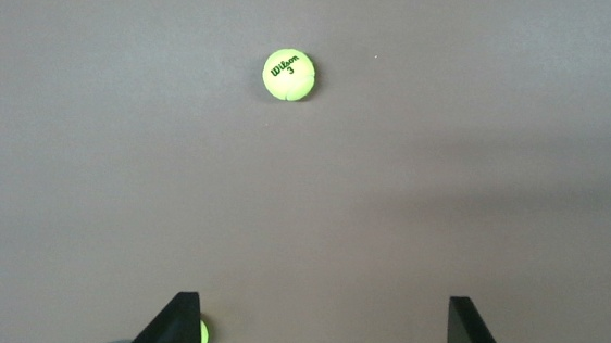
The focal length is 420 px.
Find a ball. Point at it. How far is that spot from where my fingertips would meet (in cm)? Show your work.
Where the fingertips would meet: at (324, 320), depth: about 16.4 cm
Ball: at (288, 68), depth: about 53.8 cm
Forward = object depth - fingertip depth = 53.8 - 16.4 = 37.4 cm
Right of the fingertips: about -7.0 cm
Down from the fingertips: about -18.0 cm
Straight-line distance = sqrt(forward^2 + right^2 + down^2) = sqrt(37.4^2 + (-7.0)^2 + (-18.0)^2) = 42.1 cm
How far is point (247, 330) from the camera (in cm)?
65.6
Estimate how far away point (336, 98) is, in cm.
60.4
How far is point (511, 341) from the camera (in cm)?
66.6
